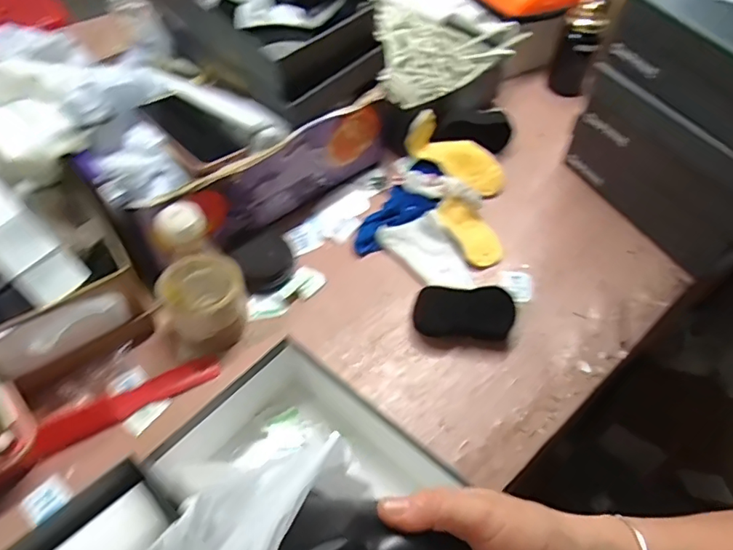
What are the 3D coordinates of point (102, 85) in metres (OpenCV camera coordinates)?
(-0.293, -0.211, 0.615)

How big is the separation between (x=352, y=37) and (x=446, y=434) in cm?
50.8

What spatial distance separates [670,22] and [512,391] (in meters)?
0.478

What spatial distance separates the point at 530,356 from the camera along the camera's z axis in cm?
65.9

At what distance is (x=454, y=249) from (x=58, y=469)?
528 mm

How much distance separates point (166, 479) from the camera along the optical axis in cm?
48.6

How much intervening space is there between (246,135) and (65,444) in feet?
1.303

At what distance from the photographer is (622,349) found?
2.158 feet

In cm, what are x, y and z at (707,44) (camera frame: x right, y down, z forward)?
(38.8, -26.2, 58.9)

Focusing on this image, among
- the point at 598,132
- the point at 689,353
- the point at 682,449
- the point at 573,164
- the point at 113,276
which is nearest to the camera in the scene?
the point at 113,276

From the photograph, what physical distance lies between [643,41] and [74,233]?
29.98 inches

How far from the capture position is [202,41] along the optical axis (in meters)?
0.750

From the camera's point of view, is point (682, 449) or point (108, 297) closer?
point (108, 297)

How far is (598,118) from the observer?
759mm

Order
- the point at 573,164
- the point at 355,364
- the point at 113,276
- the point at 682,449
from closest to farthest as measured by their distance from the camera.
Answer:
1. the point at 113,276
2. the point at 355,364
3. the point at 573,164
4. the point at 682,449

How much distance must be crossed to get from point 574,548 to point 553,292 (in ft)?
1.534

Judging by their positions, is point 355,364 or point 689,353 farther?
point 689,353

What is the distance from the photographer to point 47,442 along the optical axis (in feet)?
1.857

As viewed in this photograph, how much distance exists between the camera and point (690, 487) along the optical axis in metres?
1.137

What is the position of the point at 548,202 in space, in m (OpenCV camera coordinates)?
(0.303, -0.120, 0.875)

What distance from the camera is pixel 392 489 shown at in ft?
1.831

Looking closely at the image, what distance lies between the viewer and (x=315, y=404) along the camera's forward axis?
608mm
